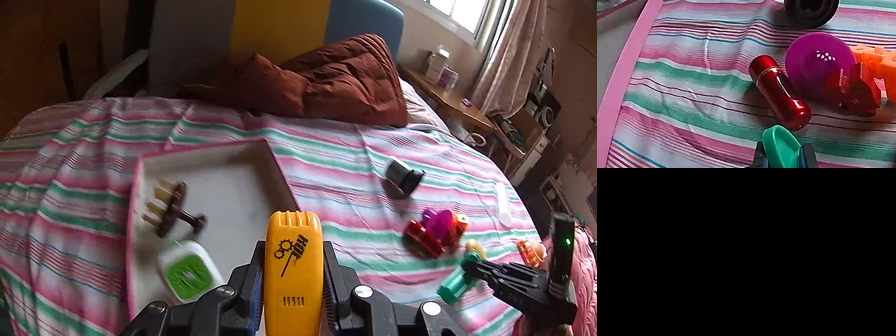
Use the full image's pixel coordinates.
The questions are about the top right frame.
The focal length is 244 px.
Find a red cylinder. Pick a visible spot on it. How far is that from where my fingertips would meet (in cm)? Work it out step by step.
Where the fingertips would meet: pixel (785, 152), depth: about 12.9 cm
Red cylinder: pixel (779, 92), depth: about 18.3 cm
Forward = object depth - fingertip depth = 18.3 - 12.9 = 5.4 cm
Right of the fingertips: about -0.4 cm
Down from the fingertips: about -3.1 cm
Straight-line distance = sqrt(forward^2 + right^2 + down^2) = sqrt(5.4^2 + (-0.4)^2 + (-3.1)^2) = 6.2 cm
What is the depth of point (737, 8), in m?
0.294
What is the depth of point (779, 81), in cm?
18.8
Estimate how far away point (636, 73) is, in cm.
25.5
